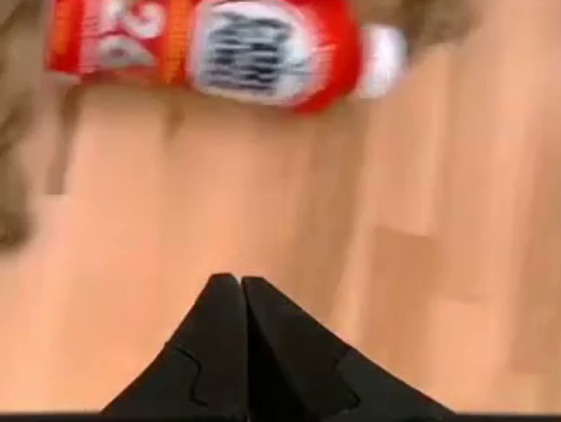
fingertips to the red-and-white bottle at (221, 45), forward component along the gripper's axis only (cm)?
Roughly 19cm.
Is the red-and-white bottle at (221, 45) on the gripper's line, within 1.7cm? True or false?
false
